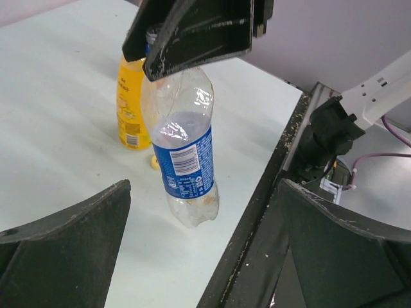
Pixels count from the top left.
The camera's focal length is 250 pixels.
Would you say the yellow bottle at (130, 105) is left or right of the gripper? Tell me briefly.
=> Left, I think.
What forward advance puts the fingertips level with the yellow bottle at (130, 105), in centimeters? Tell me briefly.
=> 22.3 centimeters along the approach axis.
